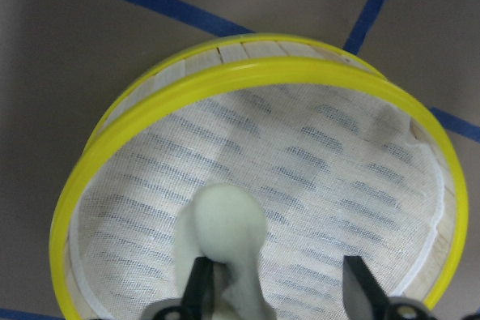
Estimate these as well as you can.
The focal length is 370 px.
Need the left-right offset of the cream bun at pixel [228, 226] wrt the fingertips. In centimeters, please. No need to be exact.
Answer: Left by 2 centimeters.
